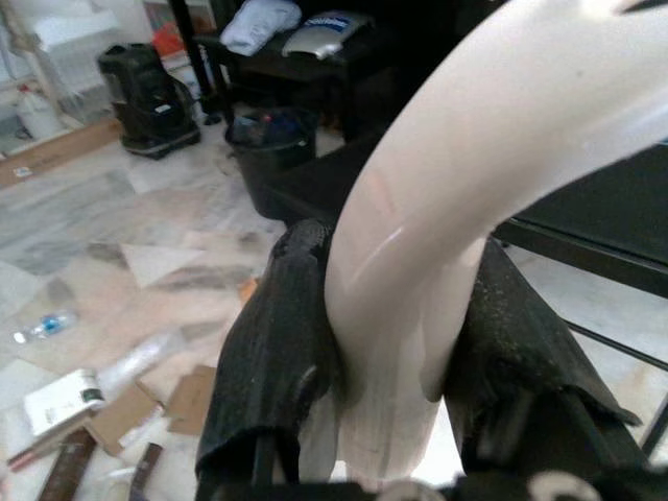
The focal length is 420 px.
Q1. Tell me the distance between the camera and point x=124, y=462.
A. 82.4 cm
B. 175.8 cm
A1. A

Q2. Going by depth from the camera, is point x=353, y=20 the nearer one relative to point x=591, y=121?
A. Yes
B. No
A2. B

Q3. Depth check: which is nearer the camera, point x=335, y=295 or point x=67, y=332?
A. point x=67, y=332
B. point x=335, y=295
A3. B

Q4. how far away is point x=28, y=359 from the camera in this shot
A. 571.7 cm
B. 184.3 cm
C. 324.6 cm
D. 104.6 cm
A4. D

Q5. Estimate depth: point x=174, y=383.
A. 173.4 cm
B. 94.9 cm
A5. B

Q6. Quick check: how far is point x=591, y=121 from point x=124, y=462?
A. 58.9 cm
B. 98.6 cm
C. 164.8 cm
A6. B

Q7. Please compute the straight-line distance between point x=353, y=20 and point x=28, y=359.
A. 239.3 cm
B. 122.1 cm
A7. B

